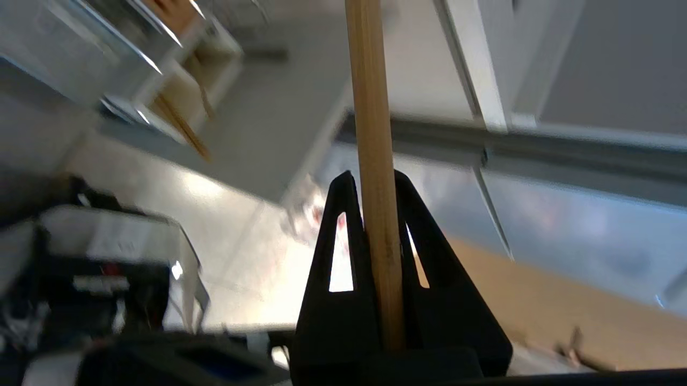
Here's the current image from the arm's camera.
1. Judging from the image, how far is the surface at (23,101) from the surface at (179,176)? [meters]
0.397
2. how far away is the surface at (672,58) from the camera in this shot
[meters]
0.564
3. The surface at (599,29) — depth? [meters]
0.648
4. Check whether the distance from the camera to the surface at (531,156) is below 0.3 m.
No.
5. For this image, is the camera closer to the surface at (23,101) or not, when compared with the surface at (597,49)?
No.
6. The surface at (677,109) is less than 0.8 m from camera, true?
Yes.
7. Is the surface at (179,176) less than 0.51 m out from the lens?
No.
